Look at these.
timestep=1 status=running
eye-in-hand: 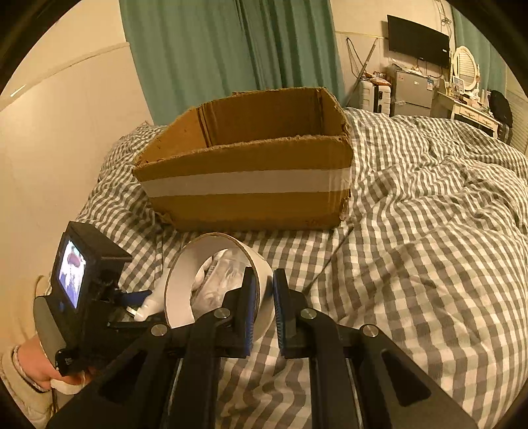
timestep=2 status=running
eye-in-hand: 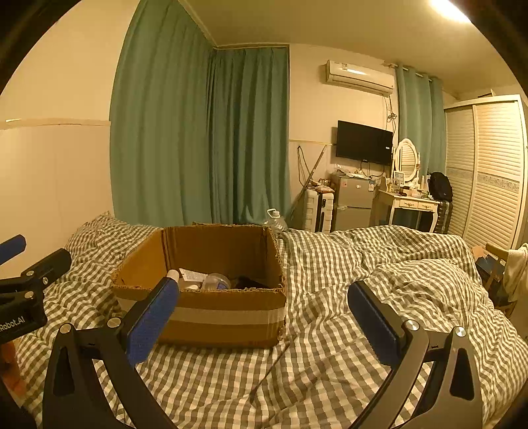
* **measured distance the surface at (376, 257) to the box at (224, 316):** 50.5 cm
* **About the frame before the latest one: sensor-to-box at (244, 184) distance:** 22.1 cm
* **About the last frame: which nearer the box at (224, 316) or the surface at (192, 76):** The box at (224, 316)
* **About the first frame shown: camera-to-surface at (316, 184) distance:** 21.1 cm
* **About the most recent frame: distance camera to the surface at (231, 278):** 49.6 cm
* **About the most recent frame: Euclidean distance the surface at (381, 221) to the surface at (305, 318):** 219.8 cm
